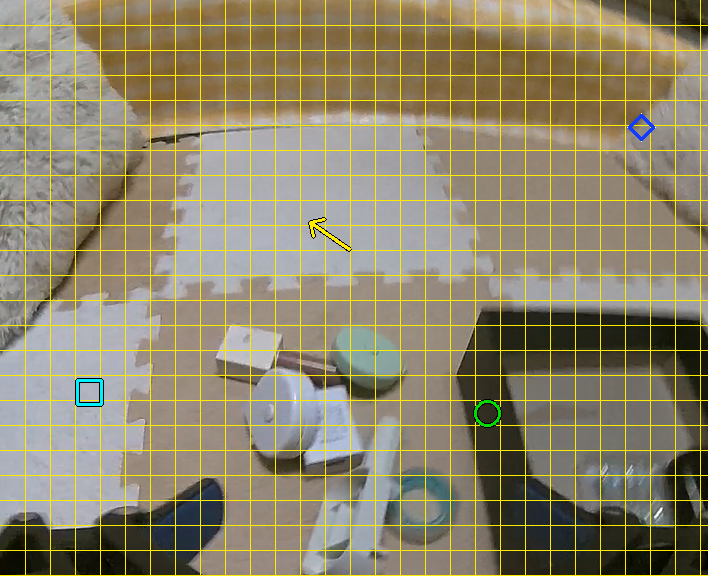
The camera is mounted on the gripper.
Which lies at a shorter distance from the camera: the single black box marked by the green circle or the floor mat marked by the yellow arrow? The single black box
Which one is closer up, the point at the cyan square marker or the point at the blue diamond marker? The point at the cyan square marker
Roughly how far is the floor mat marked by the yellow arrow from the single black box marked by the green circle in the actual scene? Around 25.4 centimeters
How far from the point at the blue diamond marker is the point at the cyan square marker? Around 76.5 centimeters
